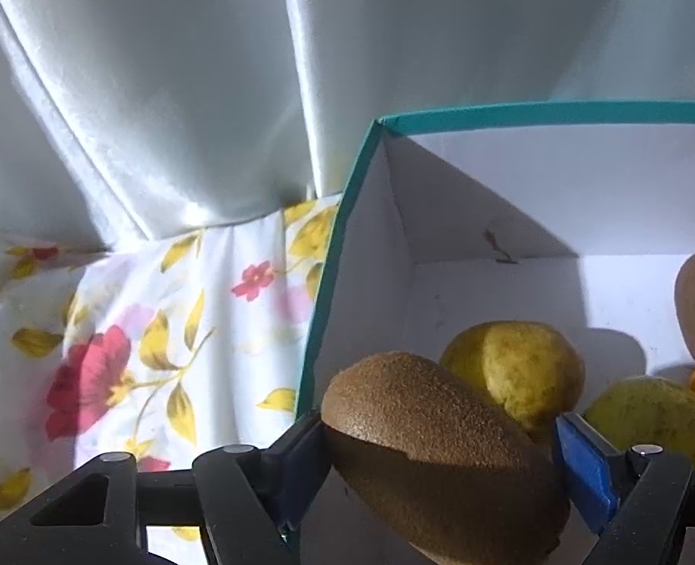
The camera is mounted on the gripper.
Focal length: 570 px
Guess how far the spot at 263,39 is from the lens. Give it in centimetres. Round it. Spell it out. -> twenty-nine centimetres
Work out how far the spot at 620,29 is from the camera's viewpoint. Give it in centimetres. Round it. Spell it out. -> thirty centimetres
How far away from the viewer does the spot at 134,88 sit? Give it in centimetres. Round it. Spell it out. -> twenty-nine centimetres
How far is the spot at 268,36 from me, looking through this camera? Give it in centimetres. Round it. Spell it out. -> twenty-eight centimetres
